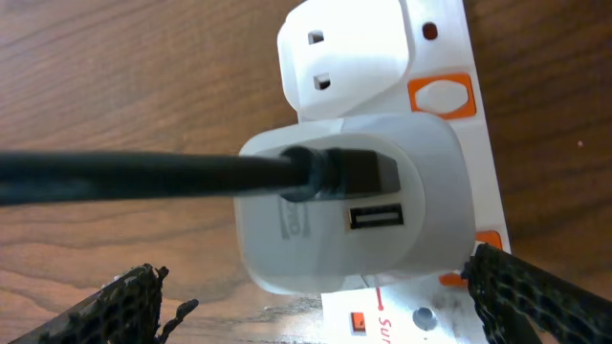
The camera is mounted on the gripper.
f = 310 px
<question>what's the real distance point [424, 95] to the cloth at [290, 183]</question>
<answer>not in the image</answer>
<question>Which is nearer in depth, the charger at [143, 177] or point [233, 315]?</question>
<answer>the charger at [143, 177]</answer>
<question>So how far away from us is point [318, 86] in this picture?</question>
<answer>120 millimeters</answer>
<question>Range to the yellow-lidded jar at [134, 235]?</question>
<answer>no yellow-lidded jar in this image</answer>
